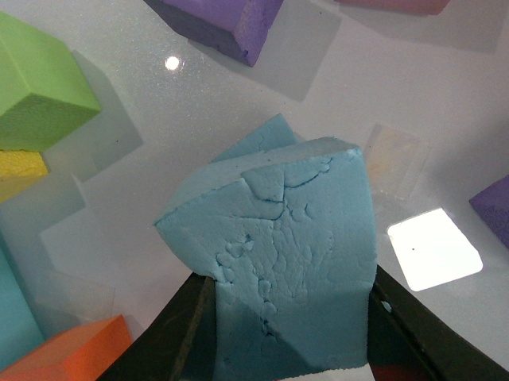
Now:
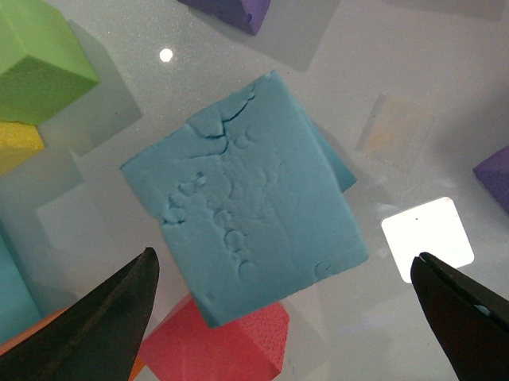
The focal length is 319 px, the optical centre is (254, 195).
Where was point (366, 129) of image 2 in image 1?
hidden
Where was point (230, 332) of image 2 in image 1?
hidden
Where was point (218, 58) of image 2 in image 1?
[217, 88]
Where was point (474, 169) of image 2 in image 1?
[470, 200]
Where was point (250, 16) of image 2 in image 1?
[246, 51]
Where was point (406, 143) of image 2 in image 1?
[402, 173]
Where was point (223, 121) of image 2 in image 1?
moved
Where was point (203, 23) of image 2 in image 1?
[202, 53]
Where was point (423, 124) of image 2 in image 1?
[419, 154]
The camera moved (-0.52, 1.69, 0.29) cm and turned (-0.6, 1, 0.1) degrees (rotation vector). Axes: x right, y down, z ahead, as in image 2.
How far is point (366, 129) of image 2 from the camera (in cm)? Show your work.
Match in image 1: hidden, so can't triangulate
Estimated depth ≈ 20.6 cm
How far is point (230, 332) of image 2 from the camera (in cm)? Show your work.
Match in image 1: hidden, so can't triangulate
Estimated depth ≈ 16.3 cm
